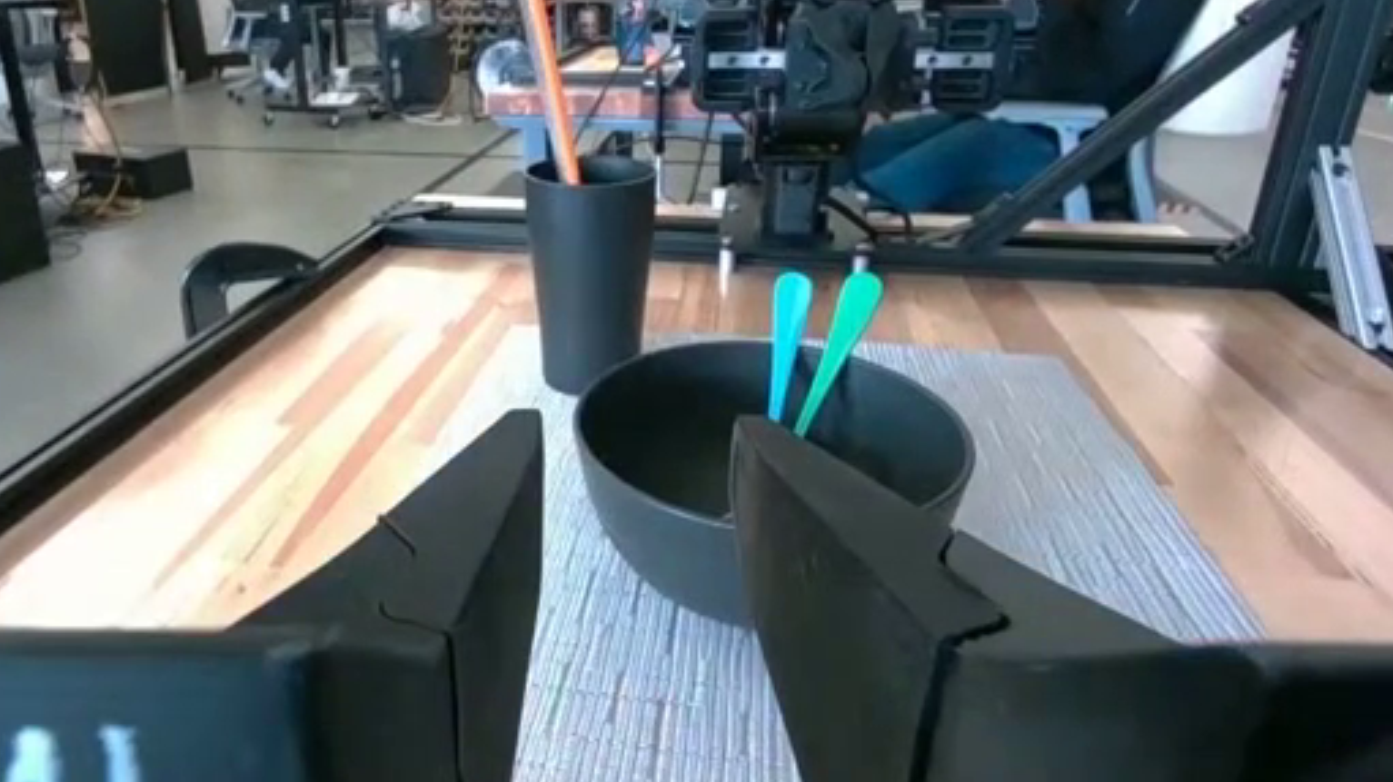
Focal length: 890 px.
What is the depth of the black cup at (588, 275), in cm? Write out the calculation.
True size ≈ 6.5 cm
Edges: (535, 275), (647, 275)
Size in pixels = 647 − 535 = 112 px
Depth = focal length × true size ÷ size in pixels = 890 × 6.5 ÷ 112 = 51.7 cm
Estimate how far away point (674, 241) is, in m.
0.780
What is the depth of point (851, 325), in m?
0.400
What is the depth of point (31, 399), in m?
2.086
